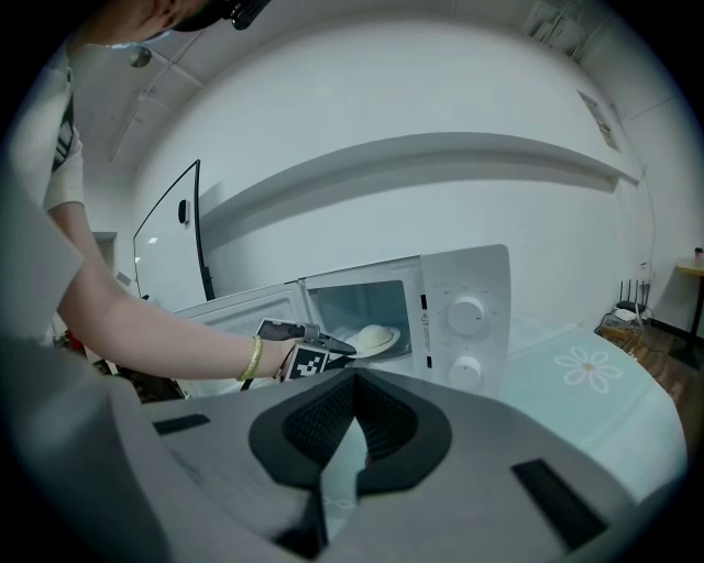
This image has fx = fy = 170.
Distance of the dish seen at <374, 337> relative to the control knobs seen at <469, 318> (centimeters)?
26.3 cm
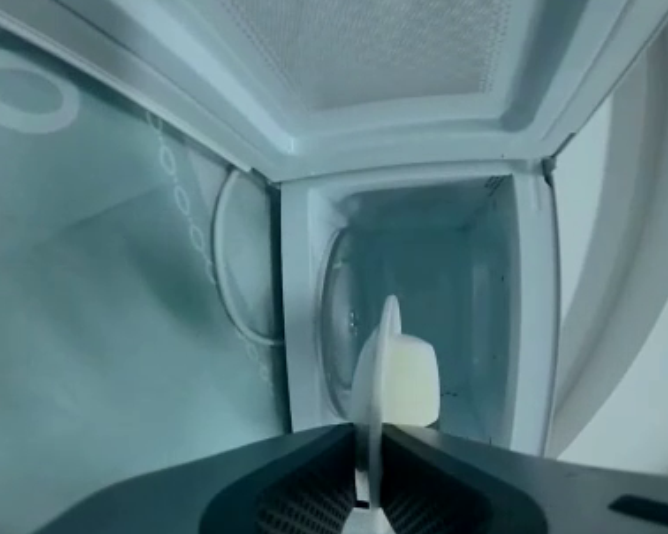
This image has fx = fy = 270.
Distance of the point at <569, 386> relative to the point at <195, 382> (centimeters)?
121.1 cm
